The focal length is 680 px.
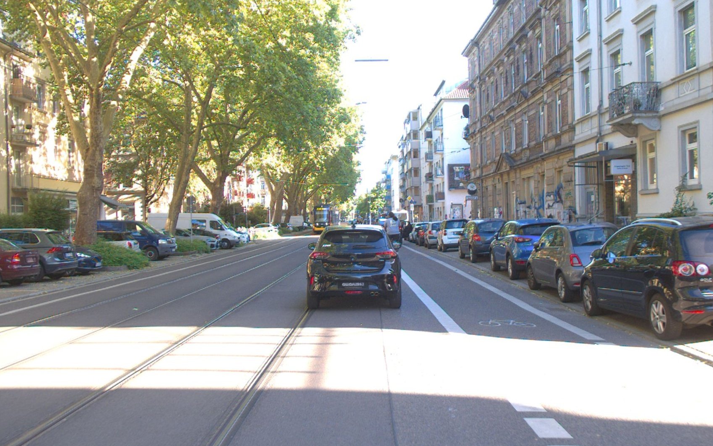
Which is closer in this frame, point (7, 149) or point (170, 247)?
point (170, 247)

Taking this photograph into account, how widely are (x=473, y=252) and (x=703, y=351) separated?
1623 cm

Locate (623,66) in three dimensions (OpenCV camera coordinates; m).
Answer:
(10.39, -5.81, 26.16)

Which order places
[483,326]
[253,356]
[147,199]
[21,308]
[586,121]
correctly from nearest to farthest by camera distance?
[253,356] < [483,326] < [21,308] < [586,121] < [147,199]

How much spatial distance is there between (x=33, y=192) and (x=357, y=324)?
3548 cm

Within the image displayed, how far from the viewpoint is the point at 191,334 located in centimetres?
976

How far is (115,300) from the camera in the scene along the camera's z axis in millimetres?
14900

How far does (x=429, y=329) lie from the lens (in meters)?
9.83

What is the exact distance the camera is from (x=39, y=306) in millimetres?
14914

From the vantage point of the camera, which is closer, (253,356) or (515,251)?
(253,356)

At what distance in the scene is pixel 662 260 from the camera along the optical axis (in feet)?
30.5

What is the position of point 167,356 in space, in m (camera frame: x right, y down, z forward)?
(-2.26, 1.52, 8.16)

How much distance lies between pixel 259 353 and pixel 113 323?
4.16 meters

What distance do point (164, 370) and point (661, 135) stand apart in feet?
67.8

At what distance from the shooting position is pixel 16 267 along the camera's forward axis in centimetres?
1967

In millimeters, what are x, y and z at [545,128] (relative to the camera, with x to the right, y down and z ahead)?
(10145, -4820, 36131)

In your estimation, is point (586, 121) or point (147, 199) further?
point (147, 199)

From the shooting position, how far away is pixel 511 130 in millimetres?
44620

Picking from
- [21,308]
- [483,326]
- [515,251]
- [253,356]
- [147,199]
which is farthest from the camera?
[147,199]

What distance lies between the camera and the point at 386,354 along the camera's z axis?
25.9 feet

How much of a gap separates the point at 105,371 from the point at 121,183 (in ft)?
199

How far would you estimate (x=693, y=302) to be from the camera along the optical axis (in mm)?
8697

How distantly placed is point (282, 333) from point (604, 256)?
558 cm
